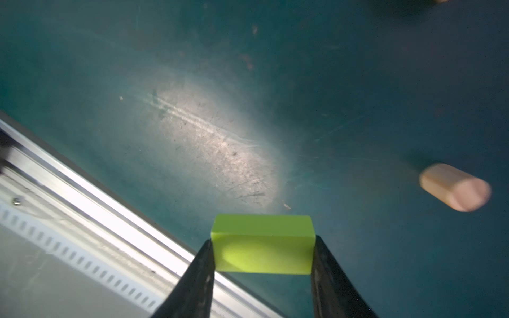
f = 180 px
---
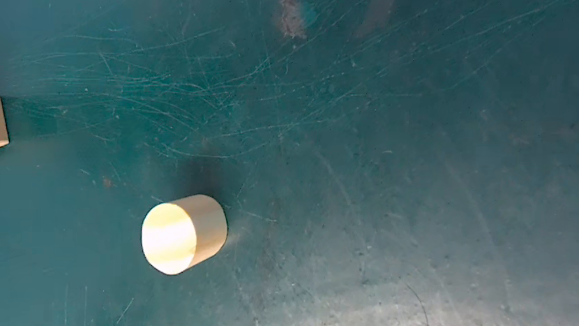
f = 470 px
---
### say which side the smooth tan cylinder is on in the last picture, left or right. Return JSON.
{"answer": "left"}

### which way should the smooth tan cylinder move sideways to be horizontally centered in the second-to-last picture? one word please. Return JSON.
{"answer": "left"}

